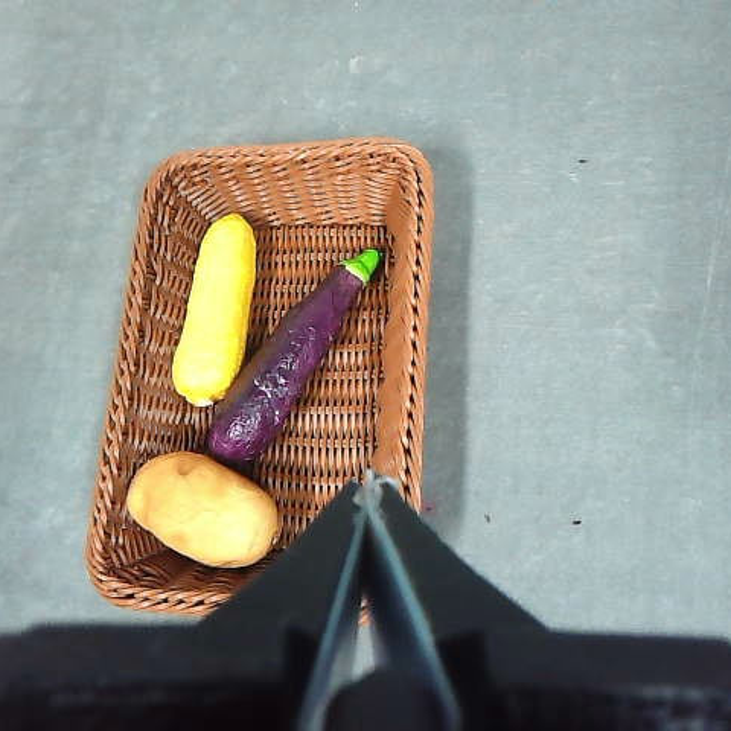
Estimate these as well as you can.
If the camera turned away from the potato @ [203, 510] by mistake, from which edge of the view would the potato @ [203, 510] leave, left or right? left
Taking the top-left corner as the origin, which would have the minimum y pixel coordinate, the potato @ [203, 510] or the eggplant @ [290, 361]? the eggplant
